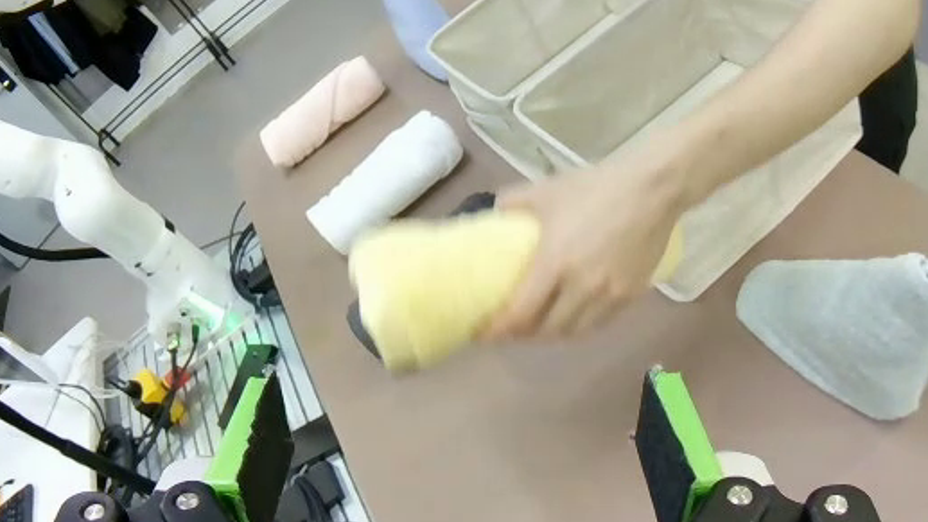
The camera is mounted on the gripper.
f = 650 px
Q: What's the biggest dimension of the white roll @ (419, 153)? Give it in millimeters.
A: 210 millimeters
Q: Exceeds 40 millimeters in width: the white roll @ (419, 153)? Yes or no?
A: Yes
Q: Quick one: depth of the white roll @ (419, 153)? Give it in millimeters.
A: 799 millimeters
